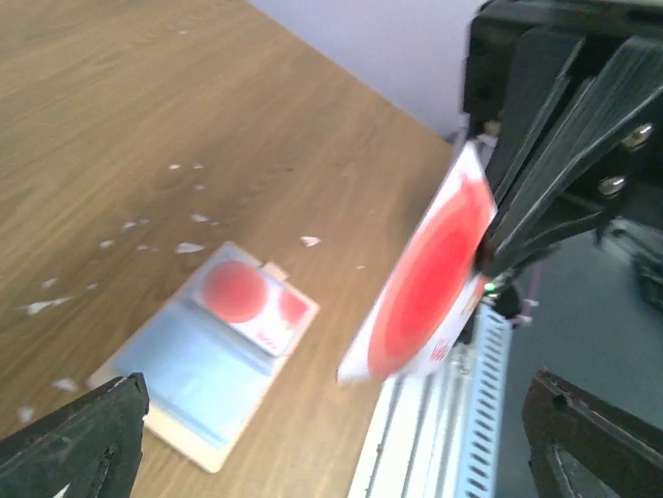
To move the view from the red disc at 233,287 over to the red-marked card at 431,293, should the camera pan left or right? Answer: right
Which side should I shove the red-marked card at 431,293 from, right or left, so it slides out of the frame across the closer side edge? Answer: left
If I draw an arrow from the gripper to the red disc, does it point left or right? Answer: left
